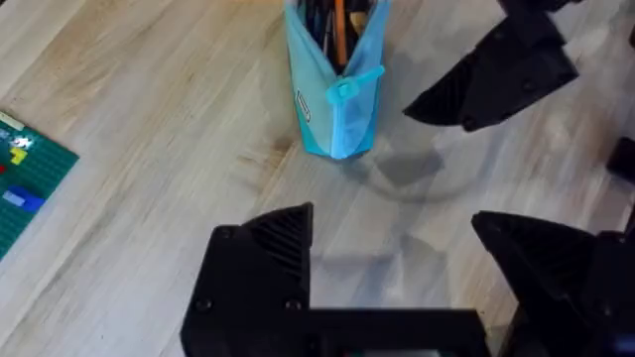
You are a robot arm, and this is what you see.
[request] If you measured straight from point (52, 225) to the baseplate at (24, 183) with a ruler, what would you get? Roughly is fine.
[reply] The distance is about 6cm.
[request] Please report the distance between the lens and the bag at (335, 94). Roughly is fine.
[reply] Its depth is about 32cm.
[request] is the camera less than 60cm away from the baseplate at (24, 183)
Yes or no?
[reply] Yes
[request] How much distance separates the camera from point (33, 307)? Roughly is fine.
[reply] 36cm or so.
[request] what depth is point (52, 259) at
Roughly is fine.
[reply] It's roughly 38cm from the lens.
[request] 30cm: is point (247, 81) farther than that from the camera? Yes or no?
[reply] Yes
